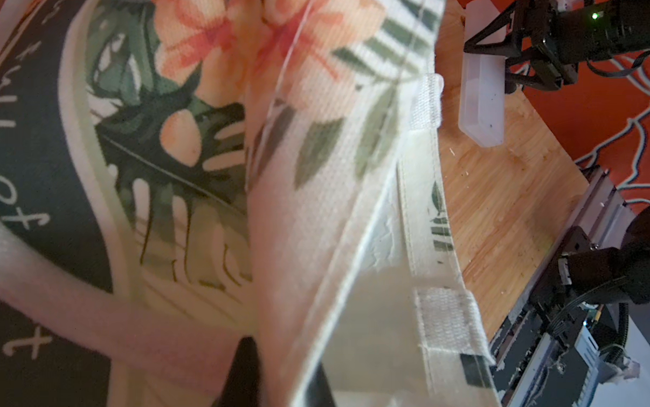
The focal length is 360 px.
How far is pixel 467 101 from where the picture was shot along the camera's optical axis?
0.502 m

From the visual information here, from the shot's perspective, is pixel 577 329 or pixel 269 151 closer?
pixel 269 151

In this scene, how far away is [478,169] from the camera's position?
0.559 metres

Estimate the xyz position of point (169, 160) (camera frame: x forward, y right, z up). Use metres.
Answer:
(0.121, -0.055, 0.014)

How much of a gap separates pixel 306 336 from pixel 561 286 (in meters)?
0.572

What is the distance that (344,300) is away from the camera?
8.4 centimetres

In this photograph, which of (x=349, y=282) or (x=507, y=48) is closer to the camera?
(x=349, y=282)

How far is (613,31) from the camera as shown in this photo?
41.4 cm

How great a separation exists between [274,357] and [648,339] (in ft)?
2.498

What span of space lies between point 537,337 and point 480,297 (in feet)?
0.309

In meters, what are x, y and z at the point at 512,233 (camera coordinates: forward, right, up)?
(0.549, 0.249, -0.033)

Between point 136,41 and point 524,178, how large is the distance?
2.037ft

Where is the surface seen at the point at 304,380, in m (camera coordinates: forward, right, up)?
(0.076, -0.005, -0.032)

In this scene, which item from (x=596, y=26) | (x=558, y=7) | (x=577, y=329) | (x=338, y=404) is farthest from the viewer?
(x=577, y=329)

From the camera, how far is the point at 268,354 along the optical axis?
3.15 inches

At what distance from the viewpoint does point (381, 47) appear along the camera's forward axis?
0.086 metres

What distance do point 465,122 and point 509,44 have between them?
103 mm

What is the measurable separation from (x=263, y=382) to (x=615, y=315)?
666 millimetres

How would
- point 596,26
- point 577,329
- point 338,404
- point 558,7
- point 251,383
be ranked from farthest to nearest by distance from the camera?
point 577,329 > point 558,7 > point 596,26 > point 338,404 > point 251,383

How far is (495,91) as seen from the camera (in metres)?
0.520

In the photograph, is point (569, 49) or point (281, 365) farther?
point (569, 49)

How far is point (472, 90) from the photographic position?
50.0 centimetres

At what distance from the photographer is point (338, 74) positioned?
0.277ft
